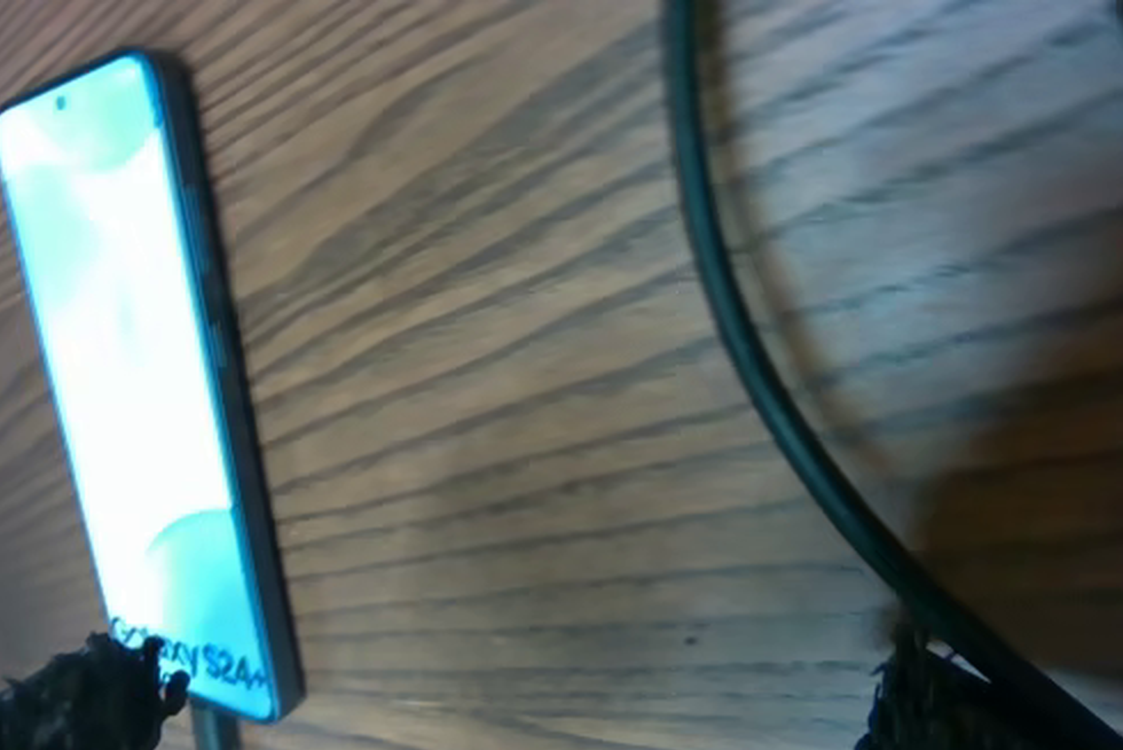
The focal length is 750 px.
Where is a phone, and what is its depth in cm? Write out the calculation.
Location: (99, 147)
Opposite edges: (81, 69), (208, 703)
Apparent span = sqrt((208 - 81)^2 + (703 - 69)^2) = 647 px
Physical span: about 15.8 cm
Depth = focal length * physical span / apparent span = 750 * 15.8 / 647 = 18.3 cm
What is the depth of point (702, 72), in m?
0.106
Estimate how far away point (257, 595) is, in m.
0.176
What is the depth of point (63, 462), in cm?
22.9
